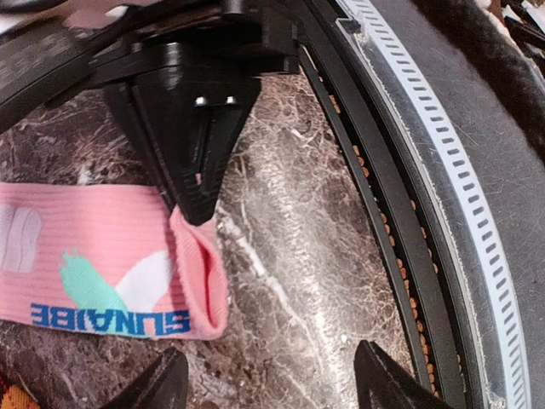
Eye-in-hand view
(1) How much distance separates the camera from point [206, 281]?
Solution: 13.3 cm
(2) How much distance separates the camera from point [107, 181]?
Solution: 16.0 cm
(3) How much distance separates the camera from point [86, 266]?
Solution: 13.3 cm
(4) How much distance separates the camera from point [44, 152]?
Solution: 15.7 cm
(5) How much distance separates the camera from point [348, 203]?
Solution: 18.2 cm
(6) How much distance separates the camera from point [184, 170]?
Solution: 12.4 cm
